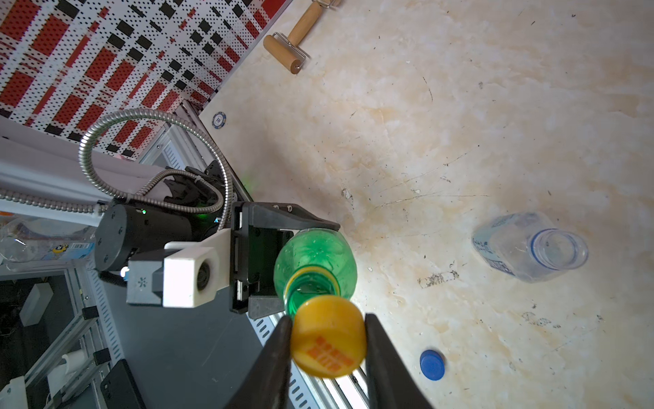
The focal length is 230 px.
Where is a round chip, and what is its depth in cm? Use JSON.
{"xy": [219, 120], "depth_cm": 54.8}
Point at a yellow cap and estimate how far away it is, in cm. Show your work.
Pixel: (329, 336)
Edges: (291, 336), (366, 336)
Apparent span = 366 - 291 = 75 px
True span ~ 2.7 cm
Distance = focal length * true span / apparent span = 230 * 2.7 / 75 = 8.3 cm
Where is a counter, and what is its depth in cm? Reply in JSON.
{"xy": [460, 123], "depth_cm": 36.7}
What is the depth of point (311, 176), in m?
0.44
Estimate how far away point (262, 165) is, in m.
0.49
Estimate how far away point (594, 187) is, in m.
0.30
